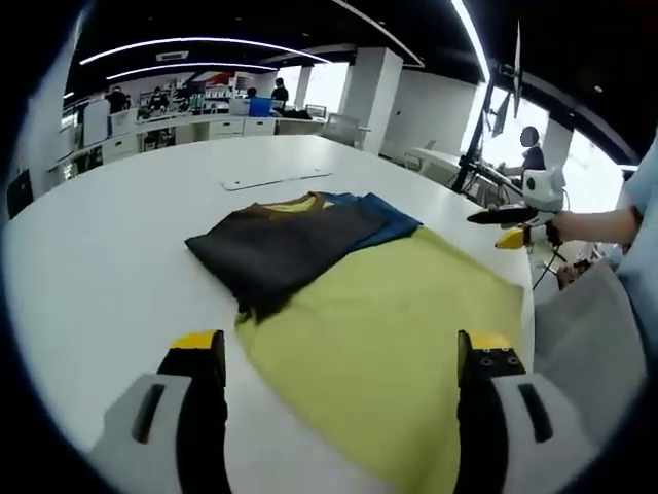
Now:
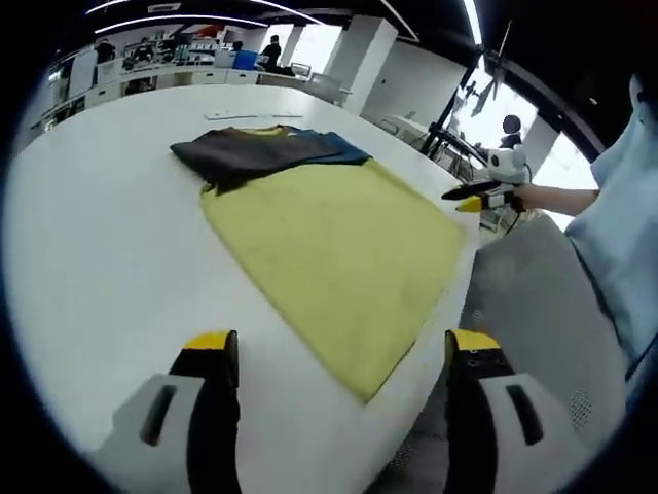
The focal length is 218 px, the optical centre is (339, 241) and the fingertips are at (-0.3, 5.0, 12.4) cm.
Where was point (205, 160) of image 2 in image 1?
[230, 270]
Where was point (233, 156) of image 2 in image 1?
[266, 260]
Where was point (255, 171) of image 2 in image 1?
[296, 284]
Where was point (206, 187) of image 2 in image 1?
[240, 317]
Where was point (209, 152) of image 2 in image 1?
[235, 256]
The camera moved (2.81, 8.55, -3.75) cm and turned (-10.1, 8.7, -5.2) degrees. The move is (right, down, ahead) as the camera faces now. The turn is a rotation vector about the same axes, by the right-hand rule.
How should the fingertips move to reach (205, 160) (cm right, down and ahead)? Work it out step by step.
In image 1: (230, 270)
Lens distortion: too large to triangulate
Depth by eye ~ 21.8 cm
Right of the camera ~ -16.6 cm
Down from the camera ~ -10.1 cm
Offset = (right, down, depth) - fingertips = (-16.6, -10.1, 21.8) - (-0.3, 5.0, 12.4) = (-16.3, -15.1, 9.4) cm
Between the fingers? no
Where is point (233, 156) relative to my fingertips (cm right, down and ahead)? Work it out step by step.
In image 1: (266, 260)
Lens distortion: too large to triangulate
Depth by eye ~ 24.9 cm
Right of the camera ~ -14.0 cm
Down from the camera ~ -11.3 cm
Offset = (right, down, depth) - fingertips = (-14.0, -11.3, 24.9) - (-0.3, 5.0, 12.4) = (-13.7, -16.3, 12.5) cm
Between the fingers? no
